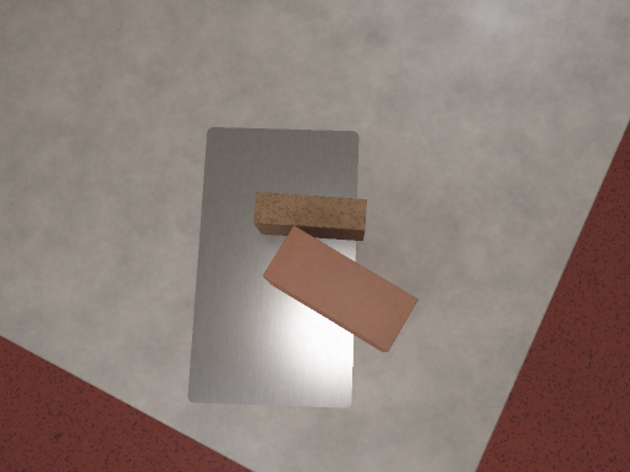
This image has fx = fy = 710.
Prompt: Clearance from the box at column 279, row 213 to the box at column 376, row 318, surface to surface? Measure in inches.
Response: 0.2

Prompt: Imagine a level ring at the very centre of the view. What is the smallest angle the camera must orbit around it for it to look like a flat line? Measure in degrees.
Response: 80

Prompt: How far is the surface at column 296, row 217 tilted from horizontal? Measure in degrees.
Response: 0

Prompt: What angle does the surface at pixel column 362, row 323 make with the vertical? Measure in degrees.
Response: 90

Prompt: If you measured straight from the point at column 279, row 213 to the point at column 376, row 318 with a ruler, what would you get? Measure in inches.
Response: 6.9

